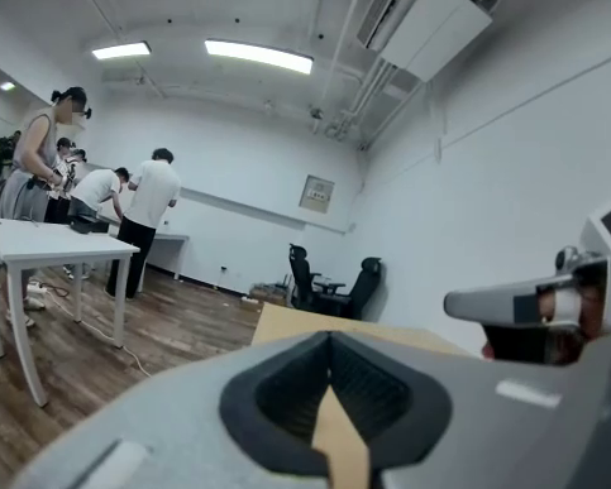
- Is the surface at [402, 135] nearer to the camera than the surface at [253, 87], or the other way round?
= surface at [402, 135]
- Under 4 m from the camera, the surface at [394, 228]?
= yes
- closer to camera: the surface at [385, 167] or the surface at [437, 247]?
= surface at [437, 247]
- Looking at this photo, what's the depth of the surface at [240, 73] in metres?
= 2.04
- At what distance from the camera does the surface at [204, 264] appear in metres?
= 2.71
